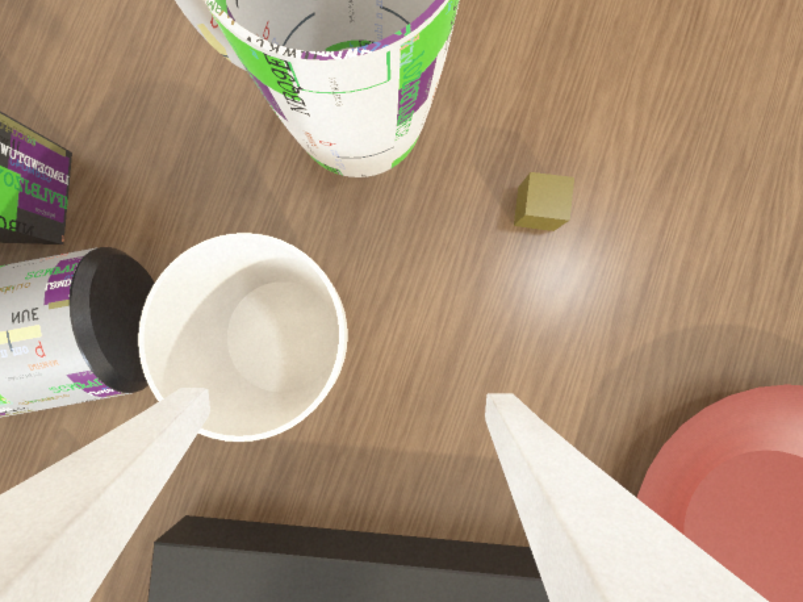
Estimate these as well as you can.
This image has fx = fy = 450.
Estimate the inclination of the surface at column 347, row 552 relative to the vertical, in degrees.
0
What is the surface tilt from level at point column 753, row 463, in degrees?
0
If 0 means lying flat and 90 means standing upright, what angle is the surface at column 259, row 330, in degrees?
0
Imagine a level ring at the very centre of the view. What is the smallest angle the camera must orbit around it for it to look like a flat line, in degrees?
85
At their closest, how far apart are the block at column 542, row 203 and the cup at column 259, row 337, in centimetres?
9.6
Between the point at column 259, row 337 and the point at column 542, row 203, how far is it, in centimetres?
15.4
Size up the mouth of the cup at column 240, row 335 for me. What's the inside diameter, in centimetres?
7.5
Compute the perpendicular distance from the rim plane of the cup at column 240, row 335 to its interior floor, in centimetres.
6.0
